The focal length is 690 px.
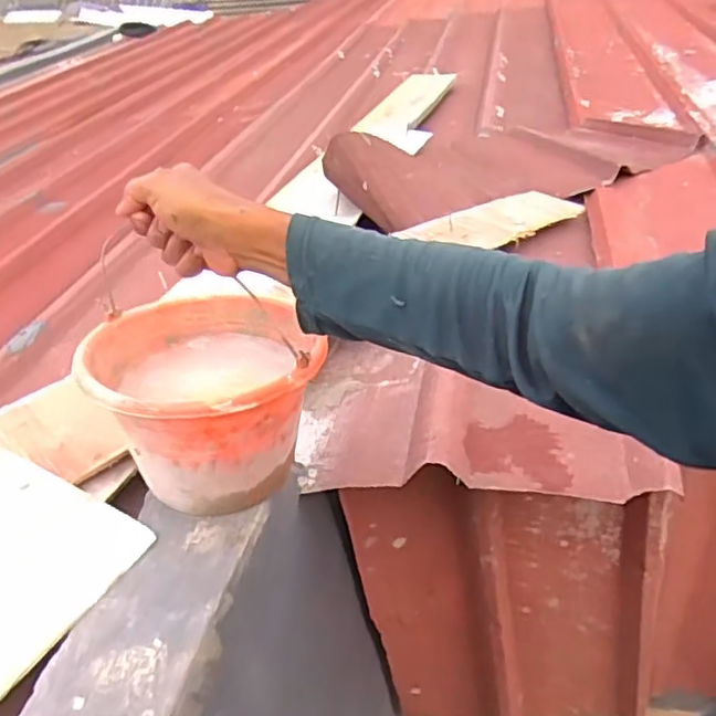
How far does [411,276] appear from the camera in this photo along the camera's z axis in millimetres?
480

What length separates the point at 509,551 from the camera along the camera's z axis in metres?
1.038

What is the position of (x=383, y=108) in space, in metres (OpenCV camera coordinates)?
(0.074, -0.710, 1.954)

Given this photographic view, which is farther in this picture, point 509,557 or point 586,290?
point 509,557

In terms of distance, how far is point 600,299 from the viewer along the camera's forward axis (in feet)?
1.210

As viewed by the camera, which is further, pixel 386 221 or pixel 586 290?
pixel 386 221

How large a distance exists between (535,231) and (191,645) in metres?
0.858

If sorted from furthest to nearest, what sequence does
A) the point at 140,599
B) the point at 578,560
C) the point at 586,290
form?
the point at 578,560
the point at 140,599
the point at 586,290

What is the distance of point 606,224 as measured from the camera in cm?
122.4

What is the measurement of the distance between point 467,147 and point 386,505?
81.8 cm

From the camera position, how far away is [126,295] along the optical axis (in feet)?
3.995

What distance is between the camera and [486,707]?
4.173ft

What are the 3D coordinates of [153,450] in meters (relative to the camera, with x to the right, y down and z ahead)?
(-0.188, 0.085, 0.631)

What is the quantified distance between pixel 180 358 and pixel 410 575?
1.753ft

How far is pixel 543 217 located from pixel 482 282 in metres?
0.779

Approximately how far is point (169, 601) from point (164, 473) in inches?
4.65

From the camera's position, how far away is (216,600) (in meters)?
0.610

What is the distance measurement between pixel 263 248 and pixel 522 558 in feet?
2.383

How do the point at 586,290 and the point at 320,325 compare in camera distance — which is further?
the point at 320,325

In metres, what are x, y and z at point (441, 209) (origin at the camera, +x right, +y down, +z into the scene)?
(0.146, -0.261, 1.203)

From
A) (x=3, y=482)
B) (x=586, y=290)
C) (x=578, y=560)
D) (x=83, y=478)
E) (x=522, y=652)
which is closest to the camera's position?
(x=586, y=290)

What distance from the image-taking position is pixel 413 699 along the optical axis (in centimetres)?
130.5

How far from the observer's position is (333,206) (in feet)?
4.612
